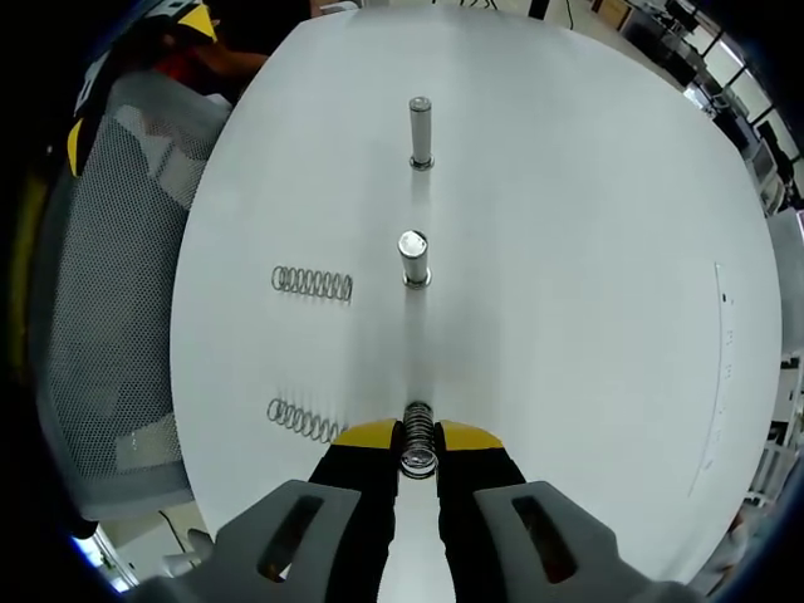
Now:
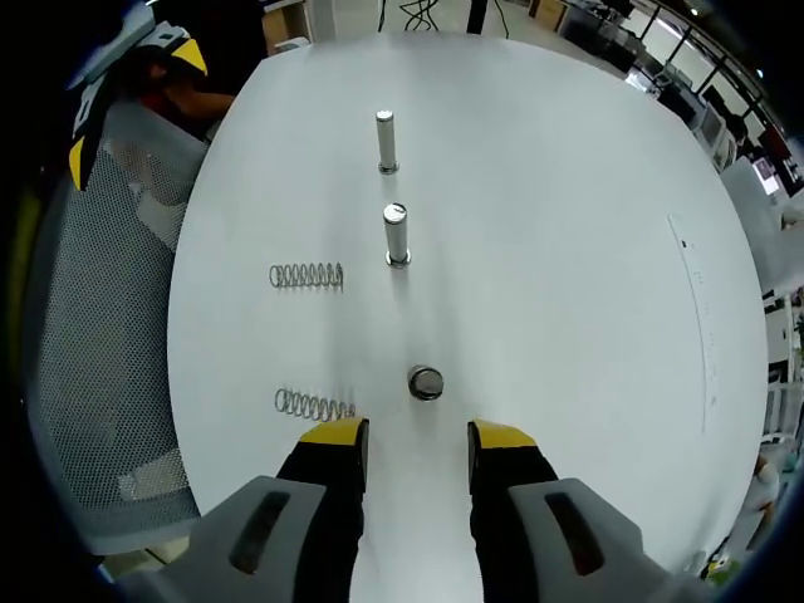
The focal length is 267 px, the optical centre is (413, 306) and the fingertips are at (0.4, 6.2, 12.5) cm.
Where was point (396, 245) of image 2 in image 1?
[413, 269]
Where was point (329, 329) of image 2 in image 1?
[331, 345]
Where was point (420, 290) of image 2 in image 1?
[436, 316]
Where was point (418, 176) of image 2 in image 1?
[454, 172]
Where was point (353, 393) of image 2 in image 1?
[348, 413]
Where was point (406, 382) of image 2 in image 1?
[402, 411]
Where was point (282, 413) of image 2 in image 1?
[274, 423]
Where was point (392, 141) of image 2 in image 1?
[428, 133]
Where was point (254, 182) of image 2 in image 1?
[270, 164]
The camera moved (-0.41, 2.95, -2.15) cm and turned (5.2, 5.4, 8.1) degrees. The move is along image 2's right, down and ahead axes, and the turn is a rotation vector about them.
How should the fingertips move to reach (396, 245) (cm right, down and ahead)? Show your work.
Same point in image 1: (413, 269)
Lens distortion: small
Without the rotation = (413, 269) rotated by (-5.2, -5.4, -8.1) degrees = (384, 295)
Parallax in y = 295 - 245 = 50 px
Pixels from centre = 295 - 306 = -11 px
Depth = (focal length × move down - pixels from centre × move ahead) / parallax = (267 × 2.95 - (-11) × (-2.15)) / 50 = (787.65 - 23.65) / 50 = 764 / 50 = 15.3 cm
Right of the camera = (x - centre x) × depth / focal length = (396 - 413) × 15.3 / 267 = -1.0 cm
Down from the camera = (y - centre y) × depth / focal length = (245 - 306) × 15.3 / 267 = -3.5 cm
Offset = (right, down, depth) - fingertips = (-1.0, -3.5, 15.3) - (0.4, 6.2, 12.5) = (-1.4, -9.7, 2.8) cm
Between the fingers? no
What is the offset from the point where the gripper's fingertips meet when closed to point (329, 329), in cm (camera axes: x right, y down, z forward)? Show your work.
Same point in image 1: (331, 345)
Lens distortion: small
Without the rotation = (331, 345) rotated by (-5.2, -5.4, -8.1) degrees = (309, 386)
Parallax in y = 386 - 329 = 57 px
Pixels from centre = 386 - 306 = 80 px
Depth = (focal length × move down - pixels from centre × move ahead) / parallax = (267 × 2.95 - 80 × (-2.15)) / 57 = (787.65 - (-172)) / 57 = 959.65 / 57 = 16.8 cm
Right of the camera = (x - centre x) × depth / focal length = (329 - 413) × 16.8 / 267 = -5.3 cm
Down from the camera = (y - centre y) × depth / focal length = (329 - 306) × 16.8 / 267 = 1.4 cm
Offset = (right, down, depth) - fingertips = (-5.3, 1.4, 16.8) - (0.4, 6.2, 12.5) = (-5.7, -4.8, 4.3) cm
Between the fingers? no
